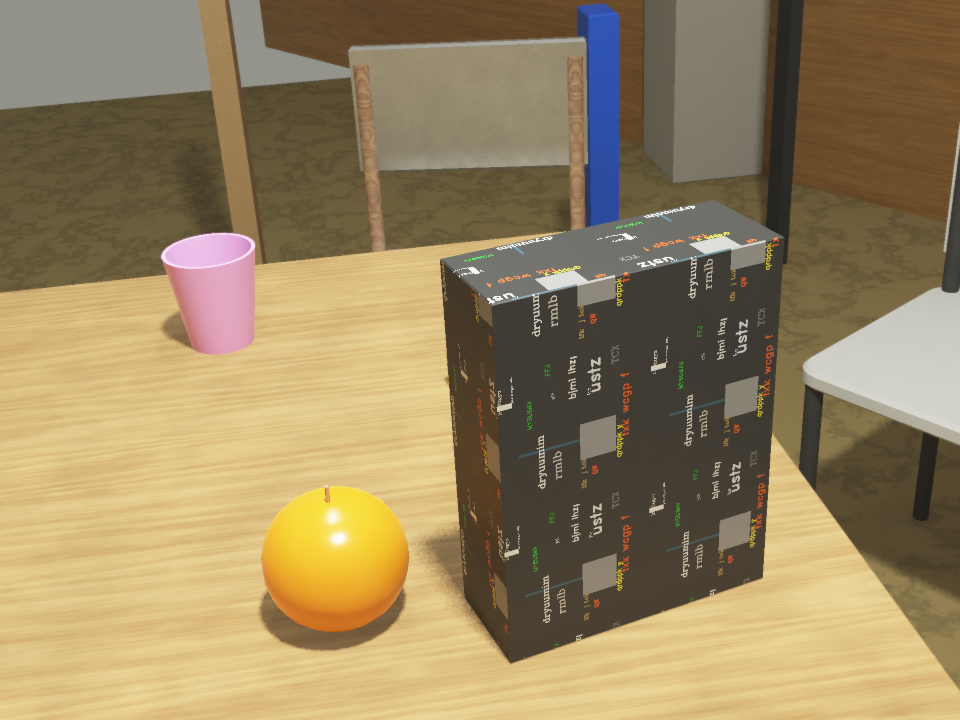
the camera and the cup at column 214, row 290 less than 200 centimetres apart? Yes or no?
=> Yes.
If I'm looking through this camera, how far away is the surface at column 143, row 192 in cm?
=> 418.5 centimetres.
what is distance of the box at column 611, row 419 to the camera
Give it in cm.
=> 63.4 centimetres.
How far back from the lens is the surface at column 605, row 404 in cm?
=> 62.8 centimetres.
